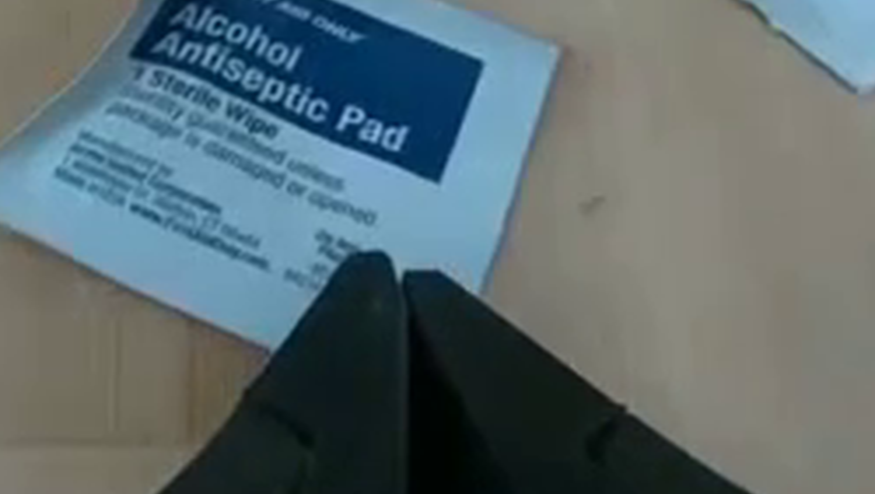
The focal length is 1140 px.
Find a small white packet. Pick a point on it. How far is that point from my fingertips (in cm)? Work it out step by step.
Where the fingertips would meet: pixel (412, 316), depth ≈ 11.0 cm
Small white packet: pixel (292, 124), depth ≈ 12.5 cm
Forward = object depth - fingertip depth = 12.5 - 11.0 = 1.5 cm
Right of the fingertips ≈ -1.2 cm
Down from the fingertips ≈ -1.8 cm
Distance = sqrt(forward^2 + right^2 + down^2) = sqrt(1.5^2 + (-1.2)^2 + (-1.8)^2) = 2.6 cm
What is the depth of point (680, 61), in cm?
14.0
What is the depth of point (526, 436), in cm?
7.2
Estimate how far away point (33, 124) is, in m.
0.121
